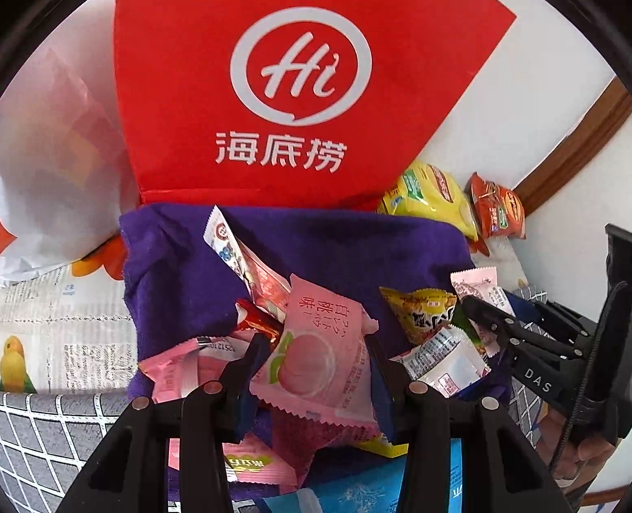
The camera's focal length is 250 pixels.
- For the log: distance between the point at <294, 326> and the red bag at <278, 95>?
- around 134 millimetres
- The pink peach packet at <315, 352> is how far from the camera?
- around 93 millimetres
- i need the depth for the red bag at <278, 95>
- around 132 millimetres
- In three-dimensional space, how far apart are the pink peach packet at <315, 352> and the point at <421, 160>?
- around 346 millimetres
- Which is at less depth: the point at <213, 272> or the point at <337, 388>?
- the point at <337, 388>
